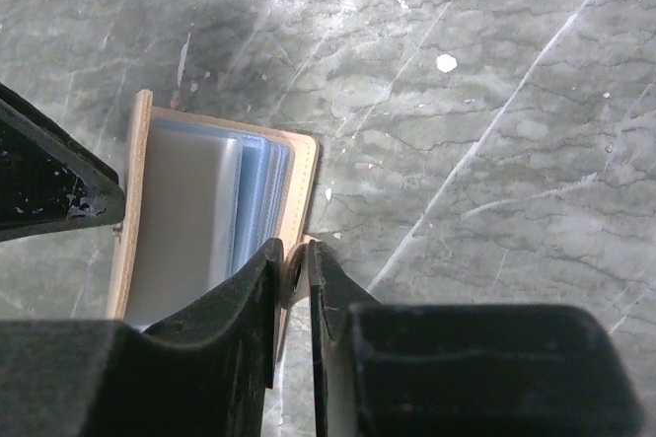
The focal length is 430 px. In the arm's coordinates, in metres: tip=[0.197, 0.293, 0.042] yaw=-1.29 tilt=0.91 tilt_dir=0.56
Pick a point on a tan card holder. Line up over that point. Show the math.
Tan card holder: at (303, 145)
Going straight down, the gripper lands at: (327, 241)
Gap right in the picture ≈ -0.009 m
Gap up in the picture ≈ 0.040 m
Picture right, in the arm's axes = (cos(yaw), sin(yaw)) = (cos(-1.29), sin(-1.29)) = (0.277, -0.961)
Picture up, in the arm's axes = (-sin(yaw), cos(yaw)) = (0.961, 0.277)
Move = gap right × picture right + gap up × picture up = -0.009 × (0.277, -0.961) + 0.040 × (0.961, 0.277) = (0.036, 0.020) m
Target = tip + move = (0.197, 0.293) + (0.036, 0.020) = (0.233, 0.313) m
Length of the move = √(0.036² + 0.020²) = 0.041 m
Already lined up (within 0.02 m)? 0.041 ≥ 0.02, so no
